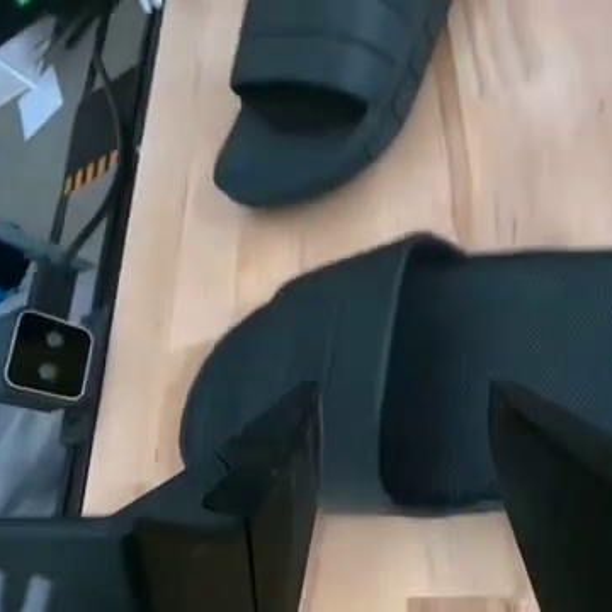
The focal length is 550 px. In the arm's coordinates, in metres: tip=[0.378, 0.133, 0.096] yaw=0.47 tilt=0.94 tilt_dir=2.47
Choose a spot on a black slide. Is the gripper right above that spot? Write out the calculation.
Black slide: at (334, 53)
Spot straight below the gripper: (537, 478)
Offset right in the picture ≈ -0.050 m
Offset up in the picture ≈ 0.175 m
Picture right, in the arm's axes = (cos(yaw), sin(yaw)) = (cos(0.47), sin(0.47)) = (0.892, 0.453)
Picture up, in the arm's axes = (-sin(yaw), cos(yaw)) = (-0.453, 0.892)
Move = offset right * picture right + offset up * picture up = -0.050 * (0.892, 0.453) + 0.175 * (-0.453, 0.892) = (-0.124, 0.133) m
New position = tip + move = (0.378, 0.133) + (-0.124, 0.133) = (0.254, 0.266) m
Length of the move = sqrt((-0.124)^2 + 0.133^2) = 0.182 m
Lined up (within 0.02 m)? 0.182 >= 0.02, so no
